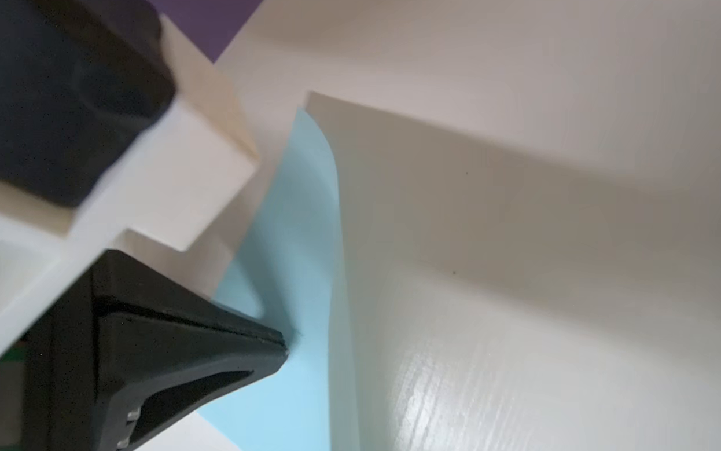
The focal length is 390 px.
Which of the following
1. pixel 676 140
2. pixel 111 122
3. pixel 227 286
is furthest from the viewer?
pixel 227 286

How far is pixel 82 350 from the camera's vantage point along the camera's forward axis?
9.0 centimetres

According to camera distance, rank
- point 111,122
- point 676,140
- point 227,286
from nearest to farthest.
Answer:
point 111,122
point 676,140
point 227,286

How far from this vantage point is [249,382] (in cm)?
15.4

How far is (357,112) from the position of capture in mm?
153

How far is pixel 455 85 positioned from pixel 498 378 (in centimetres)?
10.3

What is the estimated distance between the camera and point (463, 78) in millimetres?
147

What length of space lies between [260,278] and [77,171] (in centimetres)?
11.1

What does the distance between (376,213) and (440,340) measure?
2.08 inches

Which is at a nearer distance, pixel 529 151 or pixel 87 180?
pixel 87 180

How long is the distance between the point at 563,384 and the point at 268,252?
0.409 ft

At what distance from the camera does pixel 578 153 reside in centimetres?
14.4

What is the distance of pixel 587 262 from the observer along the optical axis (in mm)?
146

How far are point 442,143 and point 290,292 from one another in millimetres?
81

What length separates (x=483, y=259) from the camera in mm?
150

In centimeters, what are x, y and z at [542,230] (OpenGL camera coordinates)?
(6.4, -0.3, -14.7)

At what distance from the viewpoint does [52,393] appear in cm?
8.1

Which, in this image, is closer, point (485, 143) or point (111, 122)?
point (111, 122)

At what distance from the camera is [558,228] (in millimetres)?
146

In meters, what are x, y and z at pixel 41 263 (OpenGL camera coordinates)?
(-0.054, -0.006, -0.061)

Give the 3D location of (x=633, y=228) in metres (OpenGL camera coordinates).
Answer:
(0.092, -0.002, -0.143)

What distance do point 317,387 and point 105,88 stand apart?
5.51 inches
